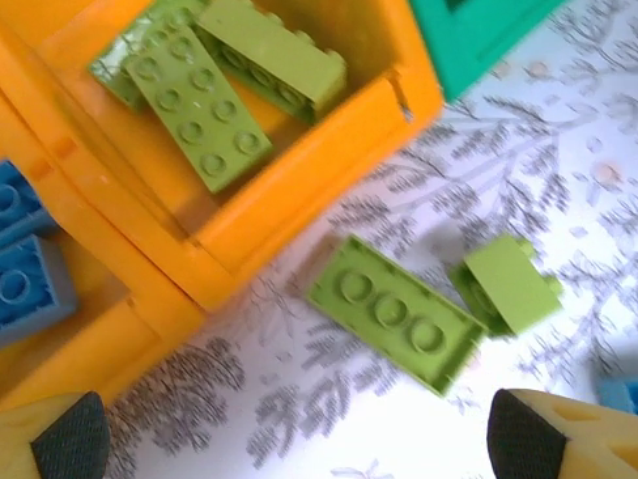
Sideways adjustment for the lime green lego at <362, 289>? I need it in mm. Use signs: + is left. -28
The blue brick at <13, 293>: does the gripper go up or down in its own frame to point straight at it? down
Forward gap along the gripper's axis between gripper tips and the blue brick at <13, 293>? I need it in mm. 101
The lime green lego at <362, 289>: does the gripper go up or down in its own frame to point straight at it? down
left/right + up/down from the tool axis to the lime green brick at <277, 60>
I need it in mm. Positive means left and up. (6, 44)
